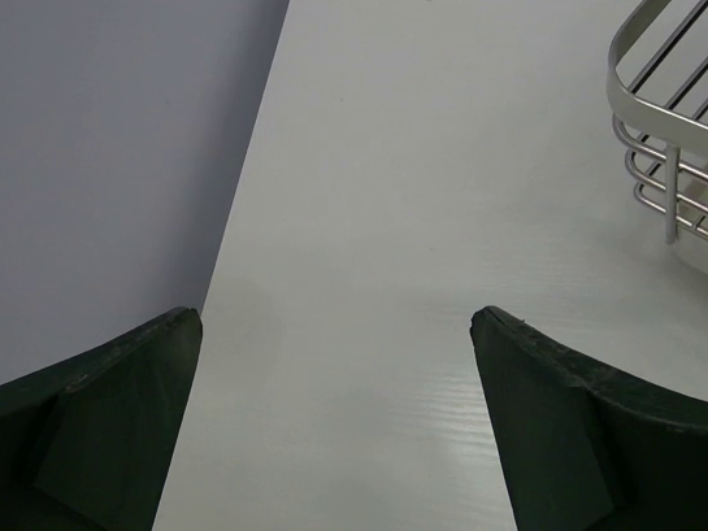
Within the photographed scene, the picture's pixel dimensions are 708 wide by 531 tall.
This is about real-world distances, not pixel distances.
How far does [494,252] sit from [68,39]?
27.5 centimetres

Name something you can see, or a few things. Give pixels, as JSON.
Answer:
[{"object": "silver wire dish rack", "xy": [700, 161]}]

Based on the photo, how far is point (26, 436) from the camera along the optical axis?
72mm

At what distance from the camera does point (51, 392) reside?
0.083 meters

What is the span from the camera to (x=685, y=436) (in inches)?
2.17

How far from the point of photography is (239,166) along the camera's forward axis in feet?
1.325

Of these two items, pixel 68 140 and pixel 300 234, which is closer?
pixel 68 140

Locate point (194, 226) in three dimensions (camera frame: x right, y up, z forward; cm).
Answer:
(-11.9, 2.9, 37.7)

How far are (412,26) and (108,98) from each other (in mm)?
221

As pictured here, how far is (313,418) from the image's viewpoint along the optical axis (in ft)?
0.954

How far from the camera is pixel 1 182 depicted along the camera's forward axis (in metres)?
0.260

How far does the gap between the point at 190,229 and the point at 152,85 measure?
0.338 ft

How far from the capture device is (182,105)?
0.370 meters

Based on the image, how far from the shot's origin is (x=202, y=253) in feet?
1.245

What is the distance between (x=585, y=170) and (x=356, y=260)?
142 mm

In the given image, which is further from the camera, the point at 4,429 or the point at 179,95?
the point at 179,95

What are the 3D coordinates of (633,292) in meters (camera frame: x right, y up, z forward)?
(0.139, -0.013, 0.251)
